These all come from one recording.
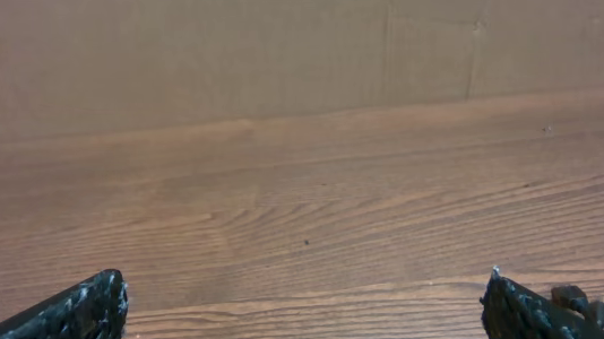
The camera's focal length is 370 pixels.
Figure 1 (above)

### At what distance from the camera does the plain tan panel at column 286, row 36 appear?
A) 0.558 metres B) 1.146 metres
A) 0.558 metres

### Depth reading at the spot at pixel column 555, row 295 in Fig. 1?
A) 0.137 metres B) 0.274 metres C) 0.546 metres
B) 0.274 metres

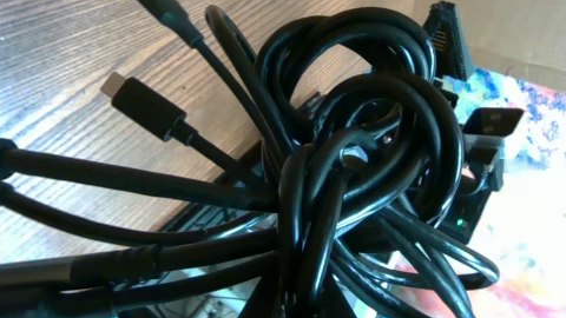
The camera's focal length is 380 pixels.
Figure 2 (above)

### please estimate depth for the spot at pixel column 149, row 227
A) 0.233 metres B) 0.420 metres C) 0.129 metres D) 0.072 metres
B) 0.420 metres

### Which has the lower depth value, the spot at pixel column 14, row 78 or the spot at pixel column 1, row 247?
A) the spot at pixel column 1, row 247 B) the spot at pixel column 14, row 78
B) the spot at pixel column 14, row 78

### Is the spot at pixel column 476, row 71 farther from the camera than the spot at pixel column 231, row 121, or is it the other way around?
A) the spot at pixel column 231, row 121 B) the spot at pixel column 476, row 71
B) the spot at pixel column 476, row 71

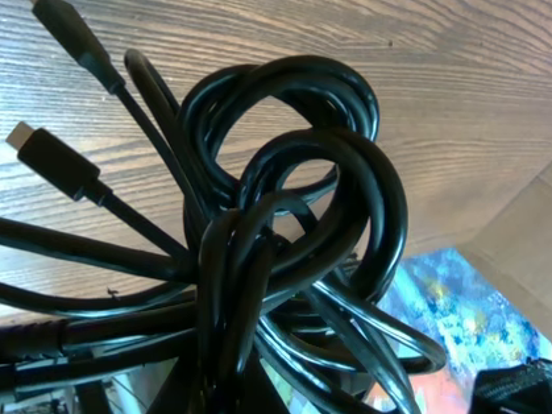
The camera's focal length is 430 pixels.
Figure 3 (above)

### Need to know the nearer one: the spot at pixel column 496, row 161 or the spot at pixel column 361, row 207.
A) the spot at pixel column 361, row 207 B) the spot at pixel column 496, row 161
A) the spot at pixel column 361, row 207

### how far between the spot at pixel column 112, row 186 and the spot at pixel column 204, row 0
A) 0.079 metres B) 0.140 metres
B) 0.140 metres

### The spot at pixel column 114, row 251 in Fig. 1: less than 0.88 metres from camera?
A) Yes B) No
A) Yes

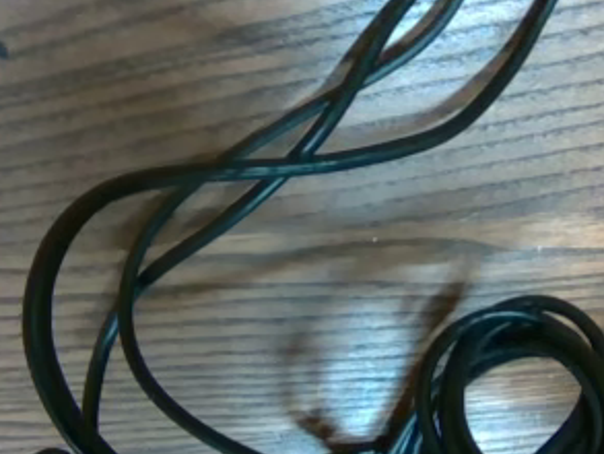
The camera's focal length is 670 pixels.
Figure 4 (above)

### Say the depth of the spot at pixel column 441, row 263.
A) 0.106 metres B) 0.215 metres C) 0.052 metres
B) 0.215 metres

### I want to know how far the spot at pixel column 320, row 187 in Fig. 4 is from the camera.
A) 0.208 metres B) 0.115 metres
A) 0.208 metres

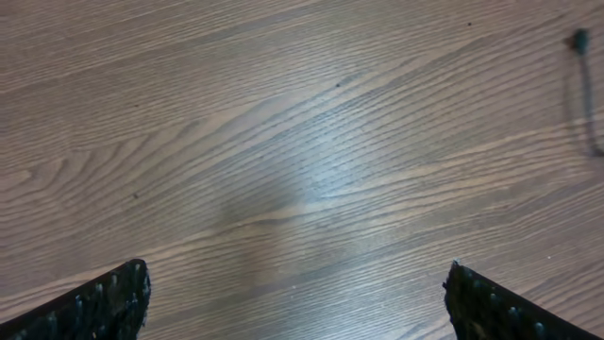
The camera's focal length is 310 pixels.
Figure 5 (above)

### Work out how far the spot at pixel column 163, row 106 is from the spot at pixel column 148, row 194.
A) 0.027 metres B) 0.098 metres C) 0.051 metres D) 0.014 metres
B) 0.098 metres

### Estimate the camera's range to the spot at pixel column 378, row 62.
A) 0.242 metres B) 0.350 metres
B) 0.350 metres

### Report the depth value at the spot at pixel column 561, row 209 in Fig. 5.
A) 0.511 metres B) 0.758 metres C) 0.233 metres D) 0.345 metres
D) 0.345 metres

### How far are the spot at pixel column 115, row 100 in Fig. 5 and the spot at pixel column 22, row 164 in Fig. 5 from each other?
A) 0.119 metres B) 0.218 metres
A) 0.119 metres

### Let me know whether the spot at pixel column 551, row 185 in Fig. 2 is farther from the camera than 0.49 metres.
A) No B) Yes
B) Yes

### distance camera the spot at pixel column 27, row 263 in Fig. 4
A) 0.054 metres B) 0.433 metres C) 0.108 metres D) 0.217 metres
D) 0.217 metres

